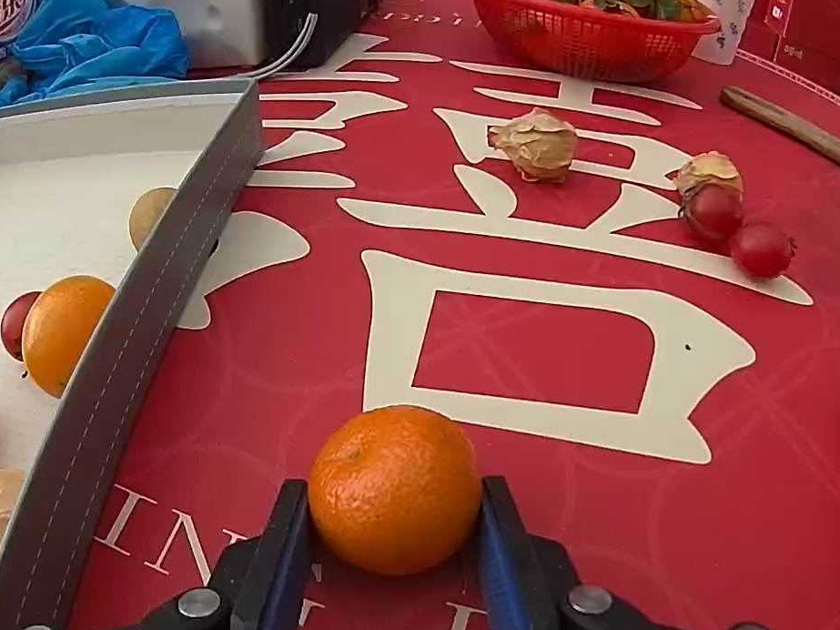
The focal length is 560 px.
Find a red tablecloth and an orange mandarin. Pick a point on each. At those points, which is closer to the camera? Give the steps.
Red tablecloth: pixel (588, 537), depth ≈ 12.2 cm
Orange mandarin: pixel (394, 489), depth ≈ 10.0 cm
Depths: 10.0 < 12.2
Closer to the camera: orange mandarin
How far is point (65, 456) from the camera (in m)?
0.108
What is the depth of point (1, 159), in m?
0.238
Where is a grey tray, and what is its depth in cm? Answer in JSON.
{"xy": [151, 319], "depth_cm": 14.8}
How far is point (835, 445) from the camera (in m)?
0.132
